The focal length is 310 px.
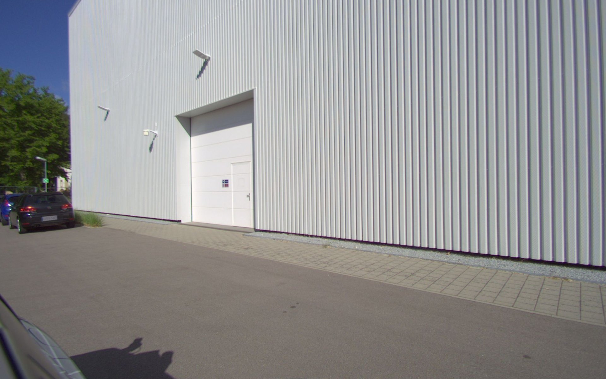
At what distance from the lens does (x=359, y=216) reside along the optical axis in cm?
728

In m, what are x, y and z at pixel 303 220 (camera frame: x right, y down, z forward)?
(0.13, 0.84, 8.38)

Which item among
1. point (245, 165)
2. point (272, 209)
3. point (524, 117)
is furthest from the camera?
point (245, 165)

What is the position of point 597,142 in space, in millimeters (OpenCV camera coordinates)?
(4390, -652, 4627)

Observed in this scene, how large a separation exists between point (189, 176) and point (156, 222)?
252 cm

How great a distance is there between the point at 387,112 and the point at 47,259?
8.24 metres

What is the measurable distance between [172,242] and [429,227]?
6.48 metres

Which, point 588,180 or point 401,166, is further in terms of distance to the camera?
point 401,166

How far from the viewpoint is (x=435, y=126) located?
20.0 feet

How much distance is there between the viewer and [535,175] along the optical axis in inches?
200

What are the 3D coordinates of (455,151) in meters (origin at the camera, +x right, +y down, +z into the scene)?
(2.93, -0.66, 5.86)

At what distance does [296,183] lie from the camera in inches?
336

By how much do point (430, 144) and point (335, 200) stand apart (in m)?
2.53

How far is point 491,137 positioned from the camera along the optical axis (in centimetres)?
551

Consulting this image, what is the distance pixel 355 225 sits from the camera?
7.30m

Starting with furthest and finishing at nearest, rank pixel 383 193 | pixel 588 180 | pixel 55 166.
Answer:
1. pixel 55 166
2. pixel 383 193
3. pixel 588 180

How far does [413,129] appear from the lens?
6442mm

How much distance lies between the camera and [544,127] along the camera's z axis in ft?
16.5

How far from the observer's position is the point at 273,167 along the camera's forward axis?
9093mm

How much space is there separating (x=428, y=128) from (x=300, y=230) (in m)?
4.06

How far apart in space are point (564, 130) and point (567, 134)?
72 mm

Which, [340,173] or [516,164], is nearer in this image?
[516,164]

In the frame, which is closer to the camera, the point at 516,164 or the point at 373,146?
the point at 516,164
